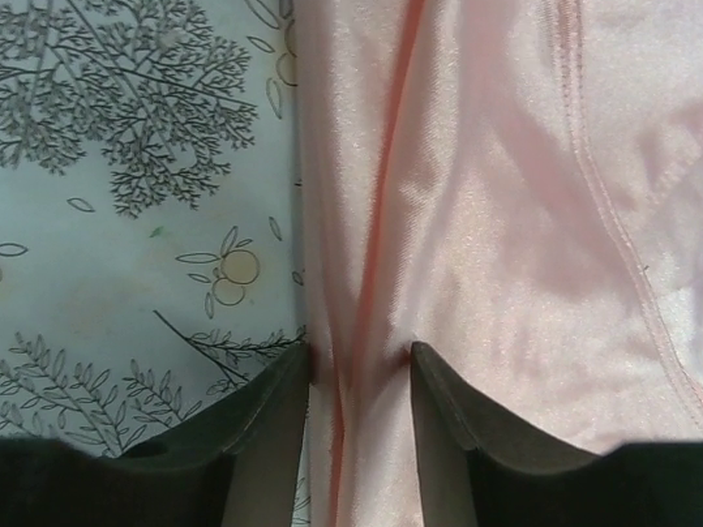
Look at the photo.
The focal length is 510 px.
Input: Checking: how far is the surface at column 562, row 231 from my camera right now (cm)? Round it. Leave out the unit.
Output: 17
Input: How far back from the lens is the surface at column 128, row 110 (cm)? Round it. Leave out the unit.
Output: 12
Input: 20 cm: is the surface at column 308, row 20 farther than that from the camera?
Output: No
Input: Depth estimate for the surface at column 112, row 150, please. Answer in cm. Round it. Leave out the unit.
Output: 12
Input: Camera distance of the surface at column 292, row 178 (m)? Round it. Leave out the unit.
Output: 0.14
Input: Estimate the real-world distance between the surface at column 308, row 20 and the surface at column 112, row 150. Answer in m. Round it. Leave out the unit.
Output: 0.06
